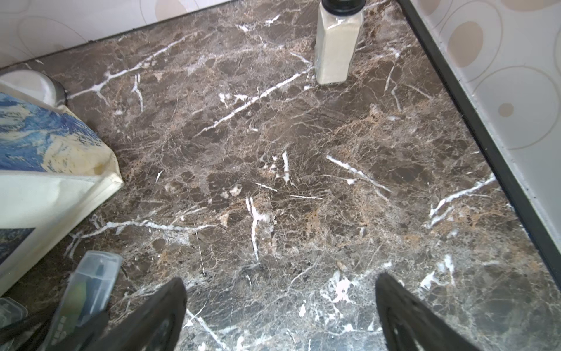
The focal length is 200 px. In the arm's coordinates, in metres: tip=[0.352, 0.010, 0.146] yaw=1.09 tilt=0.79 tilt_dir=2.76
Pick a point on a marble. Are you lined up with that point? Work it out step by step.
Marble: pixel (294, 188)
Where the gripper would land if lowered straight down: (291, 262)
Gap right in the picture: about 0.006 m
Gap up in the picture: about 0.080 m
Picture right, in the arm's axes = (cos(yaw), sin(yaw)) = (cos(1.09), sin(1.09)) = (0.462, 0.887)
Picture up, in the arm's axes = (-sin(yaw), cos(yaw)) = (-0.887, 0.462)
Move = gap right * picture right + gap up * picture up = 0.006 * (0.462, 0.887) + 0.080 * (-0.887, 0.462) = (-0.068, 0.042) m
Target = tip + move = (0.352, 0.010) + (-0.068, 0.042) = (0.284, 0.052) m
Distance to move = sqrt((-0.068)^2 + 0.042^2) = 0.080 m
Lined up (within 0.02 m)? 0.080 >= 0.02, so no
